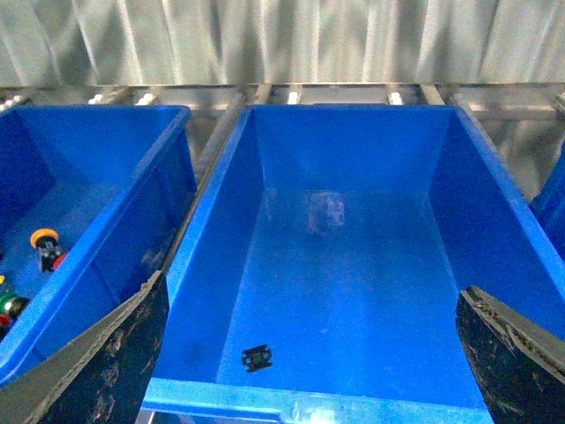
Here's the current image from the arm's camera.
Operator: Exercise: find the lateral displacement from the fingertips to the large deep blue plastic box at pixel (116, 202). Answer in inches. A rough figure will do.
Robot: 8 in to the left.
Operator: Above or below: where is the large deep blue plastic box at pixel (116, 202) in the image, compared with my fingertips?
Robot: Above.
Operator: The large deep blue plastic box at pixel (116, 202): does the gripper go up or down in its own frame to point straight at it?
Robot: Down.
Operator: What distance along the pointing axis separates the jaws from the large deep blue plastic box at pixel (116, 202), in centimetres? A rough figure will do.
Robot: About 29 cm.
